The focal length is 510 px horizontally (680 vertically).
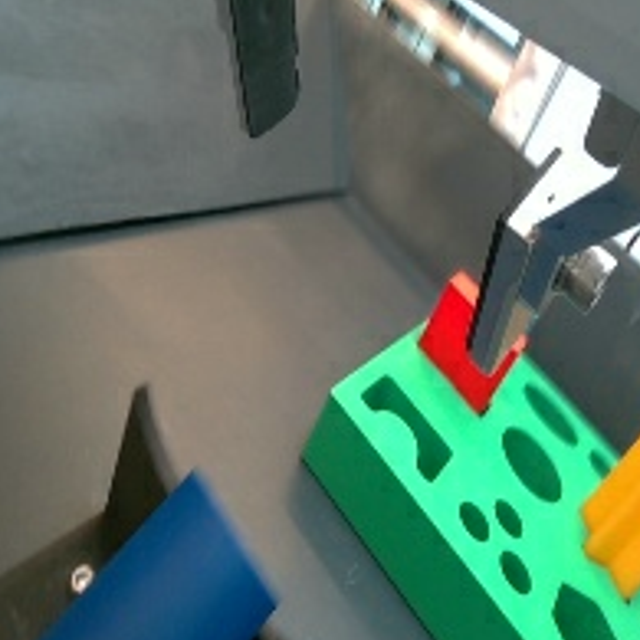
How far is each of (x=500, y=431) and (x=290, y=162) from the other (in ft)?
1.020

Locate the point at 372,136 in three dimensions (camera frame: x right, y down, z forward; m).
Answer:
(0.065, -0.170, 0.624)

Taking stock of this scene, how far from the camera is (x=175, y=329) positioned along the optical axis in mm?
371

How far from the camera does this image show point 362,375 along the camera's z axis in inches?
13.78

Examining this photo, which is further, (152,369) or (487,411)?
(487,411)

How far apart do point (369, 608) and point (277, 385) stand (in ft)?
0.446

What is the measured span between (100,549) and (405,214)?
44.6cm

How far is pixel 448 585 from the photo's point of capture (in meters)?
0.299

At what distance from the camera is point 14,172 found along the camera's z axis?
0.347 meters

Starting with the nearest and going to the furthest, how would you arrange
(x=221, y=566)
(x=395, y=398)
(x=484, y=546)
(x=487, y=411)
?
(x=221, y=566) → (x=484, y=546) → (x=395, y=398) → (x=487, y=411)

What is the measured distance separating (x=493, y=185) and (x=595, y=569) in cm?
32.4

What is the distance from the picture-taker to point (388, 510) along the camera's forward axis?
1.034ft

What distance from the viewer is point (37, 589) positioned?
0.756ft

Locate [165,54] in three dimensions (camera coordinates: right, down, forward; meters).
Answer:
(-0.133, -0.173, 0.446)

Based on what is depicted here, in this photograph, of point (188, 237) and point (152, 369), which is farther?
point (188, 237)

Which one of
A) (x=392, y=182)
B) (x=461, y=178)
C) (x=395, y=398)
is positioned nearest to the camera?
(x=395, y=398)

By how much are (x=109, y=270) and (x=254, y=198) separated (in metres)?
0.175

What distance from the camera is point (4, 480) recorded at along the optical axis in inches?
10.21

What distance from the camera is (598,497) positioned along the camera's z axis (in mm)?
355

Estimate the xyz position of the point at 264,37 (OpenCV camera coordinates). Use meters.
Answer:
(-0.016, -0.061, 0.147)

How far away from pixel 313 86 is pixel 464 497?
41.4 cm

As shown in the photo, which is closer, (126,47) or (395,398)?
(395,398)

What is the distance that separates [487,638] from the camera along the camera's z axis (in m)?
0.289
